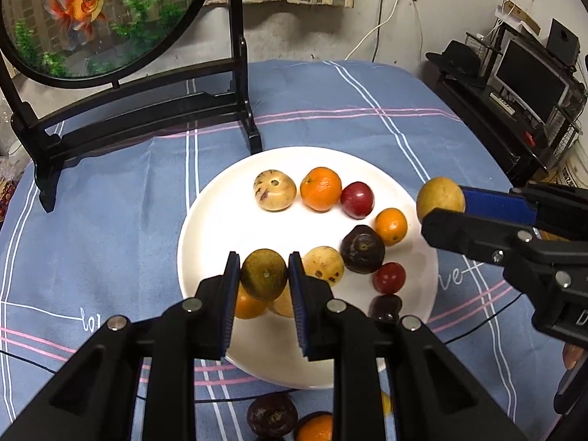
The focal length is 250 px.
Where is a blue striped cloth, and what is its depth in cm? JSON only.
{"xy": [92, 260], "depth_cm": 23.2}
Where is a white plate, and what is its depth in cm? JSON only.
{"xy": [225, 220], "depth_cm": 25.4}
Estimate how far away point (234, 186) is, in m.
0.27
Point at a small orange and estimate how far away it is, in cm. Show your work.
Position in the image: (320, 188)
Edges: (307, 205), (335, 172)
Apparent size = √((335 − 307)² + (205 − 172)²) = 43 px
Actual size ≈ 4.5 cm
Distance from the camera = focal length × actual size / apparent size = 250 × 4.5 / 43 = 26.2 cm
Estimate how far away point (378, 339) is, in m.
0.06
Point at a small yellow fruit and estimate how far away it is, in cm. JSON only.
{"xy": [440, 192], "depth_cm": 9.2}
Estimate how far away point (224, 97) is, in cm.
33.7
